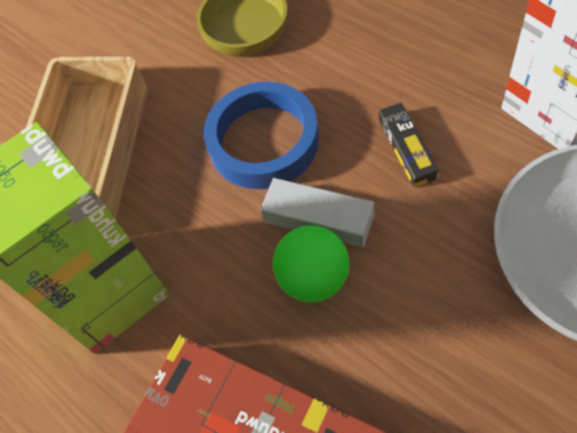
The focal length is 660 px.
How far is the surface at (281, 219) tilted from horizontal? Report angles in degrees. 89°.
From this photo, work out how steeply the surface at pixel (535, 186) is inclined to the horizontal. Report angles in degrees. 32°.
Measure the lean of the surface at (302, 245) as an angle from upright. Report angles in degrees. 82°.
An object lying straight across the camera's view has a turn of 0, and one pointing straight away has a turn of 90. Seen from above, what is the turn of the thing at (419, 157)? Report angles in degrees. 71°.
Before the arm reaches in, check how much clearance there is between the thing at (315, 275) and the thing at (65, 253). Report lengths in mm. 87 mm.
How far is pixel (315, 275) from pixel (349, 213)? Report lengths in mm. 73 mm.
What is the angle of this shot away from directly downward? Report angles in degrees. 30°.
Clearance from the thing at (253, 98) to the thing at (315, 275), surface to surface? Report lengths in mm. 63 mm.
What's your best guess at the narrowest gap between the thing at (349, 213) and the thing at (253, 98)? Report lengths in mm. 4 mm.
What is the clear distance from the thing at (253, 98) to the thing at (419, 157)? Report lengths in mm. 54 mm.
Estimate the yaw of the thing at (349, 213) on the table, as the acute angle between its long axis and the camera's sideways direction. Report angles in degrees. 19°.
